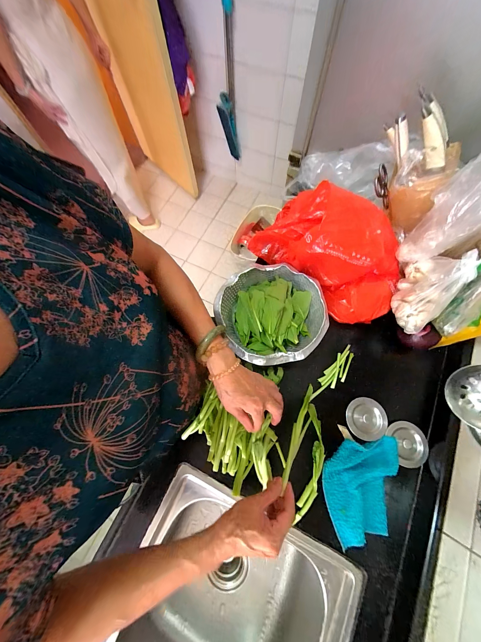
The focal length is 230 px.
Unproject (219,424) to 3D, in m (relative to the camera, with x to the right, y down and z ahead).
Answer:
(-0.044, 0.212, 0.470)

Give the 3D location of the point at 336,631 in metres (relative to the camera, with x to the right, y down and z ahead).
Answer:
(0.182, 0.587, 0.431)

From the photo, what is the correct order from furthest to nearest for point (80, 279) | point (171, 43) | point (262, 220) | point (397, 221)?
point (171, 43)
point (262, 220)
point (397, 221)
point (80, 279)

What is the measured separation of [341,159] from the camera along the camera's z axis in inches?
22.34

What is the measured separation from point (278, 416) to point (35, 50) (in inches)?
72.39

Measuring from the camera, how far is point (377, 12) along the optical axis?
1.124 feet

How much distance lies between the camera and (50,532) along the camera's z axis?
0.165 metres

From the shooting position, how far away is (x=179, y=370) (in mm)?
333

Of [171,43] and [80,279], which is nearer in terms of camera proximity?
[80,279]

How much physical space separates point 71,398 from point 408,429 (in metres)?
0.621

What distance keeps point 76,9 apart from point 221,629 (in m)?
2.695

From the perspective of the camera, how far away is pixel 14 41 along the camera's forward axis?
1010 millimetres

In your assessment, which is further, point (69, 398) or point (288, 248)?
point (288, 248)

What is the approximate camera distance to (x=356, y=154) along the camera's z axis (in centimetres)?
57.8

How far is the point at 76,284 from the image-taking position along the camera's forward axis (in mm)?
195

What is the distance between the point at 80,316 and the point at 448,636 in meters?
0.678

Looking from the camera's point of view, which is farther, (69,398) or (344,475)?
(344,475)

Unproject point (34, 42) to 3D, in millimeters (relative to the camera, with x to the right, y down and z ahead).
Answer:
(-927, -1253, 1029)

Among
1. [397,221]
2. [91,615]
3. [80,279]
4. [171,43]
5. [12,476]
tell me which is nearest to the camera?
[12,476]

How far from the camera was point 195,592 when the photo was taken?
60.7cm

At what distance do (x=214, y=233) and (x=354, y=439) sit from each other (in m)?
1.579

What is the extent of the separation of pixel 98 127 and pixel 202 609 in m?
2.156

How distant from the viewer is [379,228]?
41.9 cm
